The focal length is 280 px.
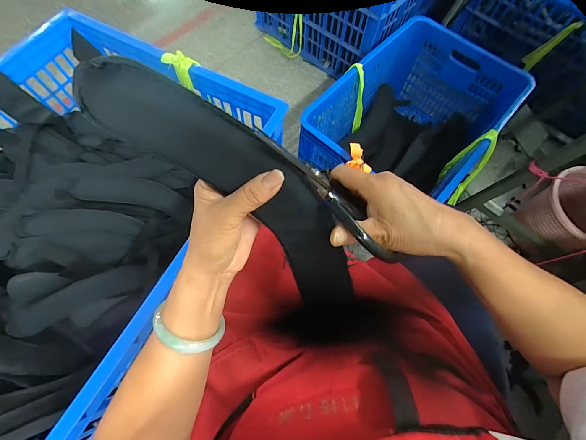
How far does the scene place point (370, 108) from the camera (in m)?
1.00

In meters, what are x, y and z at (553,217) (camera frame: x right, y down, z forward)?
(0.684, -0.008, 0.750)

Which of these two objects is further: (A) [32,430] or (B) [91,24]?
(B) [91,24]

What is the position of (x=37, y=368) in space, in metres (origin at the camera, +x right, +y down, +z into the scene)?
(-0.506, 0.293, 0.562)

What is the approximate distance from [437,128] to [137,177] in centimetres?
92.5

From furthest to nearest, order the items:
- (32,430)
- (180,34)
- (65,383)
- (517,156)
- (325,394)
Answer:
(180,34), (517,156), (65,383), (32,430), (325,394)

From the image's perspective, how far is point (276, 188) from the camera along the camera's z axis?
0.24 metres

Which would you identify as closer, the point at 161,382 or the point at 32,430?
the point at 161,382

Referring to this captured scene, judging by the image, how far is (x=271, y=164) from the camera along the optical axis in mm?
231

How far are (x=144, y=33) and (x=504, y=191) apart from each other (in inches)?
55.84

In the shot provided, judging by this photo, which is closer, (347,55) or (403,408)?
(403,408)

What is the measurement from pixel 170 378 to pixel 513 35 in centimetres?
126.8

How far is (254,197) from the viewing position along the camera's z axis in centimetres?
23.2

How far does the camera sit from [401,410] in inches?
10.18

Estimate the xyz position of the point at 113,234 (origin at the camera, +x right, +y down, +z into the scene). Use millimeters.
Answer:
(-425, 34, 674)

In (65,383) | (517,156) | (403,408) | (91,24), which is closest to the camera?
(403,408)

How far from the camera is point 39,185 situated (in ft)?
2.14

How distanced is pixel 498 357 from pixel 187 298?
441 mm

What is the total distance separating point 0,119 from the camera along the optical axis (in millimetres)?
647

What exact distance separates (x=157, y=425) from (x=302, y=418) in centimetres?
13.7

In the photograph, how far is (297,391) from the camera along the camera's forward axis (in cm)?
31.3

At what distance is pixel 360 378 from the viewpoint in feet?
1.00

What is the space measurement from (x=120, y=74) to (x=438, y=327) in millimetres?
476
